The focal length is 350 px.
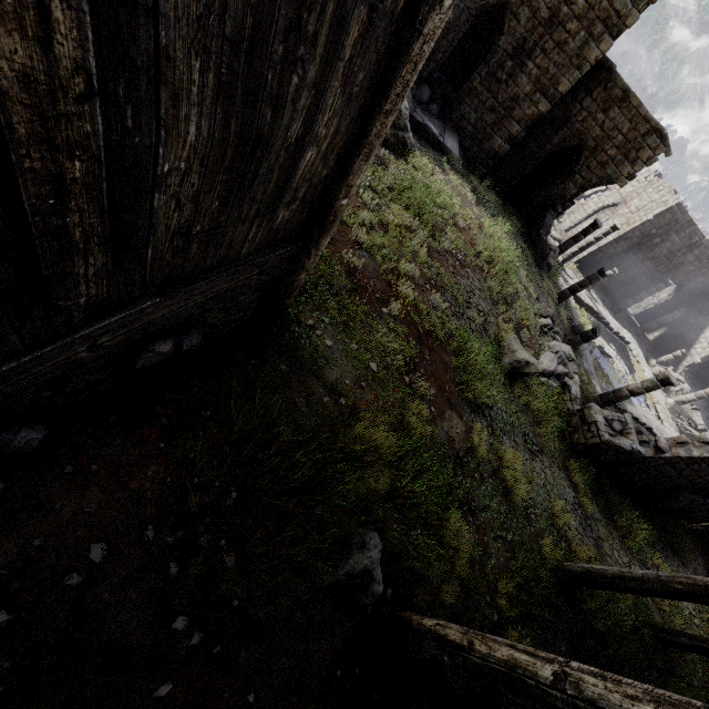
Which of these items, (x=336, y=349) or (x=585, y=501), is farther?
(x=585, y=501)

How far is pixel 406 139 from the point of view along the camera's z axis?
39.0 ft

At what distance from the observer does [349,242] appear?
667cm

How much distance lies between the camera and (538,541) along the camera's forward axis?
7.79m

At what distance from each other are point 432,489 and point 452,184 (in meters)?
12.4

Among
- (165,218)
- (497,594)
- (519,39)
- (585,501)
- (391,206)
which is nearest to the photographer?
(165,218)

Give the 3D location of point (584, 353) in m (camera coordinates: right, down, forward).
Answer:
(12.48, -0.03, 19.25)

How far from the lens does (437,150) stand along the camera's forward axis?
1491cm

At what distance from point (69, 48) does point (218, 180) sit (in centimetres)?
87

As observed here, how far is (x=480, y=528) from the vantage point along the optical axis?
648cm

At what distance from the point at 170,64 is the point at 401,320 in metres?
5.38

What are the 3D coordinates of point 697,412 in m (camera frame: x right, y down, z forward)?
(25.19, 4.27, 26.05)

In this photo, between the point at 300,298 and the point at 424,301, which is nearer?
the point at 300,298

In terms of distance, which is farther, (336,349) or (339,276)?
(339,276)

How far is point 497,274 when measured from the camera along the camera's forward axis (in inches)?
417

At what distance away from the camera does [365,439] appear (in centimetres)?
440

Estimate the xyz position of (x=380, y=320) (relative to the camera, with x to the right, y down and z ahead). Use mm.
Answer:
(438, -569, 5965)

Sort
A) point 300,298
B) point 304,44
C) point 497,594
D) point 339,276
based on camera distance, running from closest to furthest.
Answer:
point 304,44
point 300,298
point 339,276
point 497,594

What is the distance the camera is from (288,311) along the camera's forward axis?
14.9 feet

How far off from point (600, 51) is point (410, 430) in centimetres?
1704

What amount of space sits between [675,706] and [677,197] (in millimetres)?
31649

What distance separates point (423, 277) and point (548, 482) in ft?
21.5

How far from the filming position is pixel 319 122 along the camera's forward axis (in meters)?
1.98
